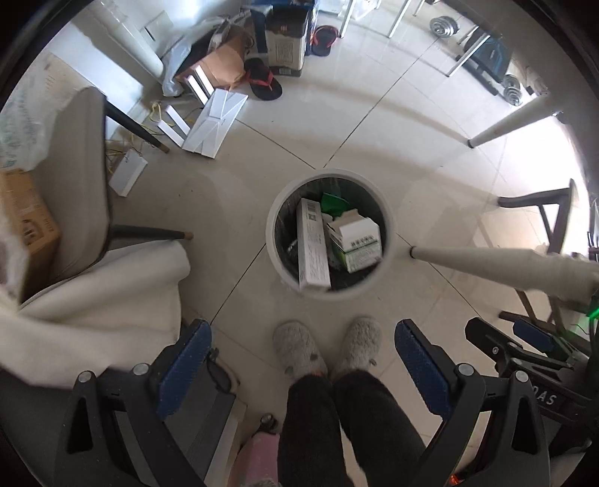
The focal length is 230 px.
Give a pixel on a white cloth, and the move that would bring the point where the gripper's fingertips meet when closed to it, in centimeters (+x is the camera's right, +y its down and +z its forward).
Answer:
[140, 275], offset (-32.6, 0.5, 25.7)

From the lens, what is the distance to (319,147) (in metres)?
0.598

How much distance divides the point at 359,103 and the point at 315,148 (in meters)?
0.231

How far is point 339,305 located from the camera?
64.3 cm

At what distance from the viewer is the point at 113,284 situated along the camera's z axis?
0.323 m

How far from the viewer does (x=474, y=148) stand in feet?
2.114

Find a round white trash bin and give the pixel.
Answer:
(277, 259)

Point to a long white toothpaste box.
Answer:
(313, 245)

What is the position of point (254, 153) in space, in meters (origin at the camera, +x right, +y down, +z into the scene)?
(-0.127, -0.284, 0.588)

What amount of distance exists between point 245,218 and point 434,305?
0.664 m

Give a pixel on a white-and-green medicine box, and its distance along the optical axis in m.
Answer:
[359,240], 0.356 m

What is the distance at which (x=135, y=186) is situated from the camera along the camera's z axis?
0.566 meters

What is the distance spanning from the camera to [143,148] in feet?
1.834

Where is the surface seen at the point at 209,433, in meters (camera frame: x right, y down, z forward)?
(-0.203, 0.398, 0.373)

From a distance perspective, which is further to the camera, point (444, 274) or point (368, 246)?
point (444, 274)

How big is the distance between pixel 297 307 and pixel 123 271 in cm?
45.2

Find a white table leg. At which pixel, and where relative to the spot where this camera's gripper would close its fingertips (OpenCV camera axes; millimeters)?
(487,262), offset (366, -21, 210)

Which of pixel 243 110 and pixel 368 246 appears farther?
pixel 243 110

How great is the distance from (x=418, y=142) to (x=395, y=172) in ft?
0.521

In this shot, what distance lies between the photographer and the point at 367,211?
0.422m

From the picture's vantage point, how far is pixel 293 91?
22.90 inches

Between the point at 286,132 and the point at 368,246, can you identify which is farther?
the point at 286,132
